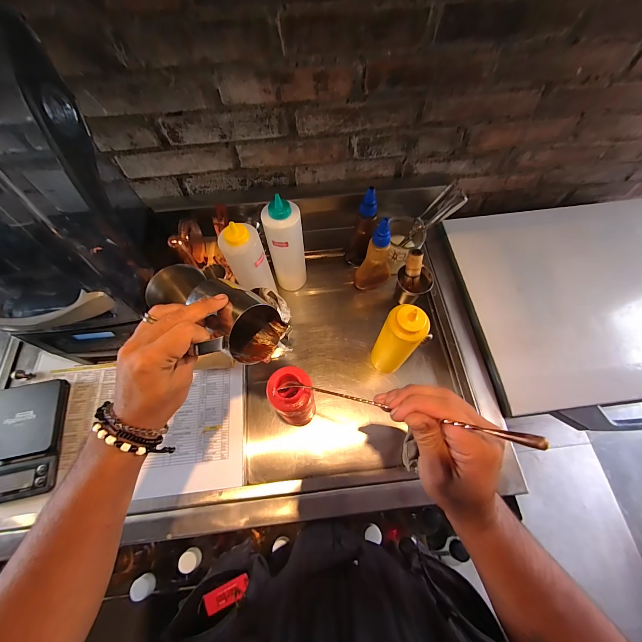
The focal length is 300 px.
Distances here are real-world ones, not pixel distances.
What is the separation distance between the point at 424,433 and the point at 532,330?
0.498 m

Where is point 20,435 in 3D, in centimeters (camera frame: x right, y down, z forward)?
(-52.5, 20.1, 52.0)

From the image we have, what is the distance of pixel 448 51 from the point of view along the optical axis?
0.464 meters

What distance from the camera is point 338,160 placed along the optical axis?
2.029ft

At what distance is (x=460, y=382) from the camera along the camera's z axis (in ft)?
1.893

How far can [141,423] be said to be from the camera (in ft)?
0.914

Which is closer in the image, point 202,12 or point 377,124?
point 202,12

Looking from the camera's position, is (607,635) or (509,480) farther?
(509,480)

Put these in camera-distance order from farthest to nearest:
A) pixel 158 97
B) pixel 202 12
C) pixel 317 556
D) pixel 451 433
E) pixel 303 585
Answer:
pixel 158 97, pixel 202 12, pixel 317 556, pixel 303 585, pixel 451 433

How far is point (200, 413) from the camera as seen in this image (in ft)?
1.814

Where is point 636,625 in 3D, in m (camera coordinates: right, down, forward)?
(1.198, 1.155, 1.127)

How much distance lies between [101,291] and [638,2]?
0.865m

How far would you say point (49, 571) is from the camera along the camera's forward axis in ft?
0.783

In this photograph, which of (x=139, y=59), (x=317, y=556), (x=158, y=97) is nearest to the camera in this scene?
(x=317, y=556)

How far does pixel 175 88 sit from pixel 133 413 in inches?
19.87

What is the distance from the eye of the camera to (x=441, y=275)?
0.676 m

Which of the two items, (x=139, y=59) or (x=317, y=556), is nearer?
(x=317, y=556)

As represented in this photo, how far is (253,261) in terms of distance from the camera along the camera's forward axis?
52.2 cm

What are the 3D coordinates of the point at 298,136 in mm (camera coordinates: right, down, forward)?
(-42, -353, 567)

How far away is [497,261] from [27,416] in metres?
0.978

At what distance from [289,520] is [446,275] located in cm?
57.7

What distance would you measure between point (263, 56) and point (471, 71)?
34.1 cm

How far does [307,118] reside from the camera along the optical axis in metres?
0.539
